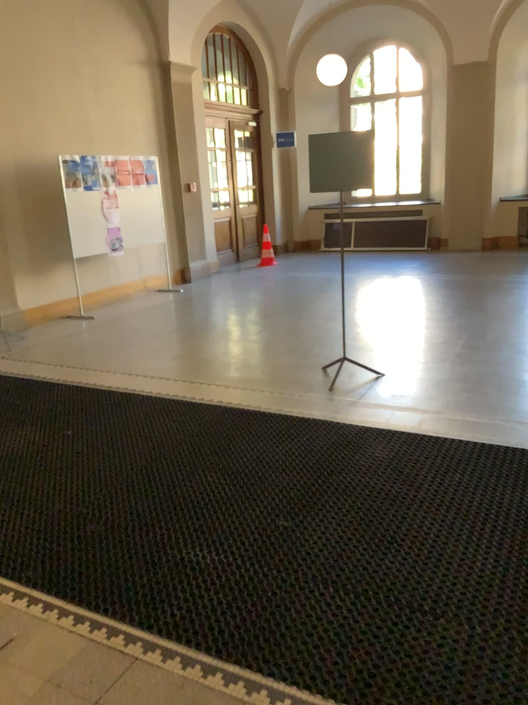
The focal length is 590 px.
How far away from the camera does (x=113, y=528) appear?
8.91 feet

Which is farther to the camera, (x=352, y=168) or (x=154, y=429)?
(x=352, y=168)

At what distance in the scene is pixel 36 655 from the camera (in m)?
2.01

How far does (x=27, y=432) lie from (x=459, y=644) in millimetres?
2973

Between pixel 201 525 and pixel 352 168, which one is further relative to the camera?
pixel 352 168

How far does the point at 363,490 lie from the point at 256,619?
3.31ft

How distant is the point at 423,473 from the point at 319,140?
2470 mm

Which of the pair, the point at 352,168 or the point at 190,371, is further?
the point at 190,371

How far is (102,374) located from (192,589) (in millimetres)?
2981

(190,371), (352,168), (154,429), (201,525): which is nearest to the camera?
(201,525)

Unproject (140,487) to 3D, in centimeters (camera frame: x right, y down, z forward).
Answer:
(-64, 74, 308)

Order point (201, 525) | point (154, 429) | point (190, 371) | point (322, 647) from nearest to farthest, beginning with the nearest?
point (322, 647)
point (201, 525)
point (154, 429)
point (190, 371)

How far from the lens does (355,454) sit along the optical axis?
3326 mm

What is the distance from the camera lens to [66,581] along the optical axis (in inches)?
93.0

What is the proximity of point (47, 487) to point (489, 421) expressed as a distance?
263 cm

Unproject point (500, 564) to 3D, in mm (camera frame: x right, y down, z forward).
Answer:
(938, 867, 2328)

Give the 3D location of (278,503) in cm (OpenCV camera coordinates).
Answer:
(7, 77, 286)

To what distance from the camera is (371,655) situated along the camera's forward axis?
6.33 ft

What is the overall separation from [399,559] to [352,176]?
9.01ft

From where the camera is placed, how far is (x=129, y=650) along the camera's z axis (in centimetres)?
201

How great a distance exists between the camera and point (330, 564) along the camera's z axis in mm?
2389

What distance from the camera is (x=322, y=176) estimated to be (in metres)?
4.30

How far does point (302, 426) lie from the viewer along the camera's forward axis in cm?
375
